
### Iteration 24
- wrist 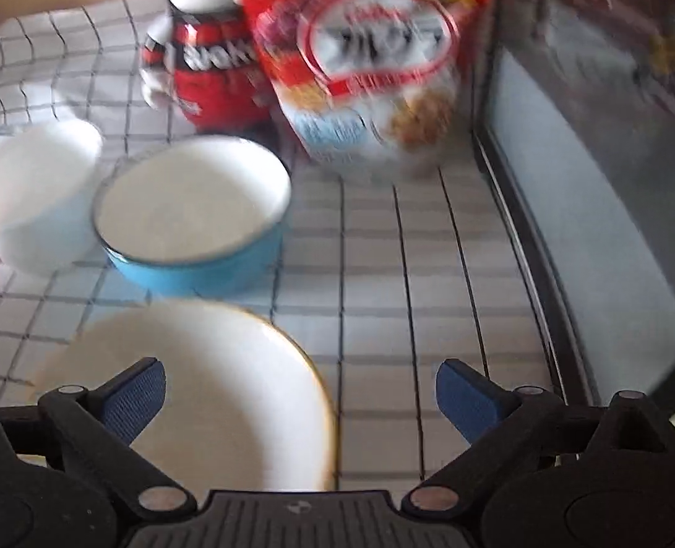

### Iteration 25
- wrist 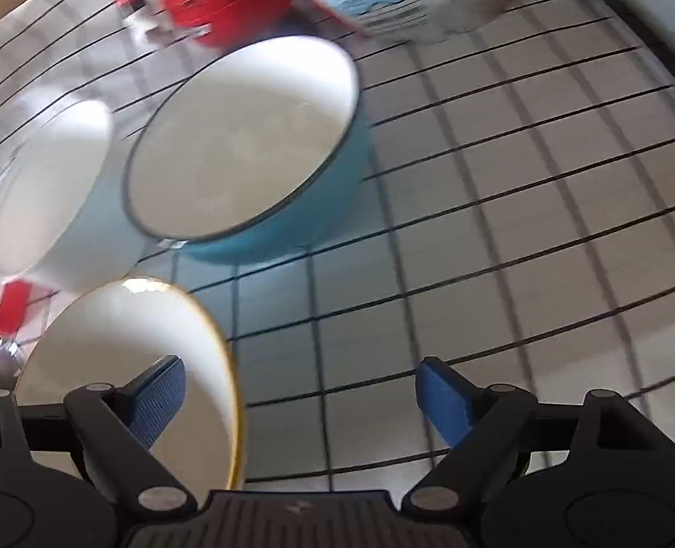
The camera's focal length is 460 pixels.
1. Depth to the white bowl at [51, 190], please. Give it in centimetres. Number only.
32.3
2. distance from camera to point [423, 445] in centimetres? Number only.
18.2
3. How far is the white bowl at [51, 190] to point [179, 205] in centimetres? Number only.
16.9
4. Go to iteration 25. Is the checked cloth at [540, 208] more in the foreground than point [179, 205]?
Yes.
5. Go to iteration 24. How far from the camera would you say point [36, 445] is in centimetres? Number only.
7.2
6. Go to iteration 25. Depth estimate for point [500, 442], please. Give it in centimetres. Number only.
7.2
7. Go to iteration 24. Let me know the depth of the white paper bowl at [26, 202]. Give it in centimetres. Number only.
36.3
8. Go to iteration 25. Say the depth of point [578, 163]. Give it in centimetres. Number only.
21.3
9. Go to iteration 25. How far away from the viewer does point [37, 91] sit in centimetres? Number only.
36.9
